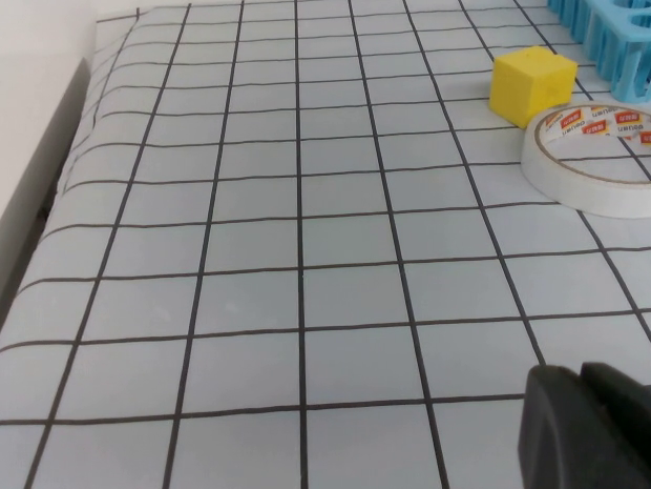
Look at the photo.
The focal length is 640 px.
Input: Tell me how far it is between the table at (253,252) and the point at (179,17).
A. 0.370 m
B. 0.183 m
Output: A
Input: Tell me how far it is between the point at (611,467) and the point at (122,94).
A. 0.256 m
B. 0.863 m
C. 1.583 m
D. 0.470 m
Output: D
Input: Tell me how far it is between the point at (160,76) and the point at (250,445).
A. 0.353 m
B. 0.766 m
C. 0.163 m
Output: A
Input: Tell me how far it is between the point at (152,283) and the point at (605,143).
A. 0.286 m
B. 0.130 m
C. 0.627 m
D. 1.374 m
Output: A
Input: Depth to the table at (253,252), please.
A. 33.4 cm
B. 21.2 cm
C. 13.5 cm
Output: A
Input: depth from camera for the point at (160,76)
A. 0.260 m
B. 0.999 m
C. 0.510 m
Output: C
